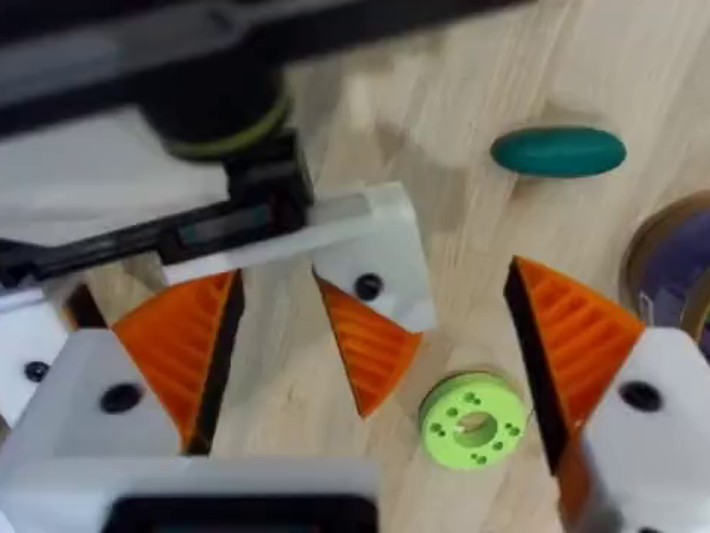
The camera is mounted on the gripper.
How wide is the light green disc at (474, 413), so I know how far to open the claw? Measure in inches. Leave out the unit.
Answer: 3.5
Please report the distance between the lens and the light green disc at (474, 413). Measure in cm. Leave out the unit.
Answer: 46.5
